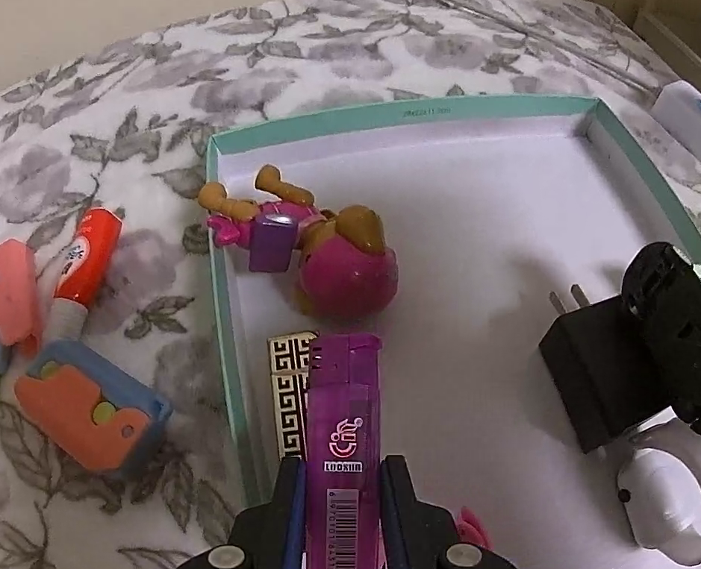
What's the camera depth reading for the purple lighter at (343,482)? I need it in inches. No need to be exact. Answer: 4
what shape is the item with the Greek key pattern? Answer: Flat and rectangular
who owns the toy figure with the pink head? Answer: Can't tell who owns it from a photo.
Give me the range from the camera to the half-filled tray at (414,106). I need it in inches. No need to be exact. Answer: 9
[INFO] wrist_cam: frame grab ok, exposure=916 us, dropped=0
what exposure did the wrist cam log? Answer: The wrist cam logged an exposure of 916 us.
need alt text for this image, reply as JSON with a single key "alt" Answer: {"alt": "A gripper holding a purple lighter over a shallow white box with a teal rim, with a toy figure and a black plug inside, on a floral cloth"}
